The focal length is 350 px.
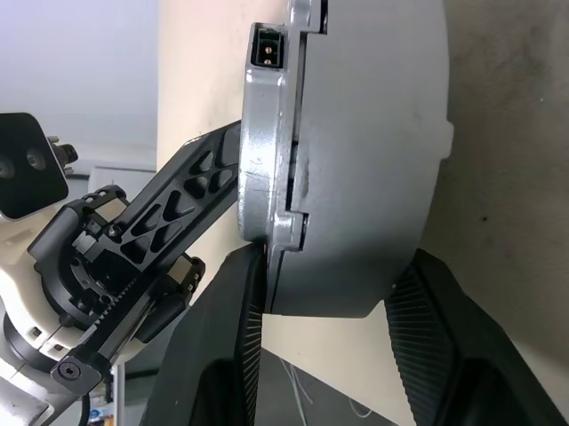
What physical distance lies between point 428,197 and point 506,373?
32mm

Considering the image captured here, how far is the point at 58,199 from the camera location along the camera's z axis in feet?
0.492

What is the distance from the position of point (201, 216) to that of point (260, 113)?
6.4 centimetres

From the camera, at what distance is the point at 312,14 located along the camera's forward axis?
0.063 m

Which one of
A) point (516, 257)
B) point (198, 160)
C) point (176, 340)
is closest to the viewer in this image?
point (176, 340)

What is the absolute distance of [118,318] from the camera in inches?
5.07

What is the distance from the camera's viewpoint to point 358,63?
62 mm

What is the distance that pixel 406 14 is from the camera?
6.3 cm

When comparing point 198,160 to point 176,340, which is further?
point 198,160

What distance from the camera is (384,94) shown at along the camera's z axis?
0.062 m

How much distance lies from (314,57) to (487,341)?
59mm

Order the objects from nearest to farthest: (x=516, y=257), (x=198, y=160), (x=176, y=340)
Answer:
1. (x=176, y=340)
2. (x=516, y=257)
3. (x=198, y=160)

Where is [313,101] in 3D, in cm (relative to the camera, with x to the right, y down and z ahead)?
(0.5, -2.0, 6.3)

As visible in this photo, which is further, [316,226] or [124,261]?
[124,261]

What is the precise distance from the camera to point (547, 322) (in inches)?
3.13

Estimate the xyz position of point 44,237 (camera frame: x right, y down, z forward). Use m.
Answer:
(-0.084, 0.009, 0.123)

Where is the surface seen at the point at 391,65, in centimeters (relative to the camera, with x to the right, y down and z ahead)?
(1.9, -2.6, 6.2)

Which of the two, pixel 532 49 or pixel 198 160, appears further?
pixel 198 160

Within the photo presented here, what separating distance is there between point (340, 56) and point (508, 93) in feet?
0.160

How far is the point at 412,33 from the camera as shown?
6.3cm

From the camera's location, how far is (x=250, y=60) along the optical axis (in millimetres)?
69

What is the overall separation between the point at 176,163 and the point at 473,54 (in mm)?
93
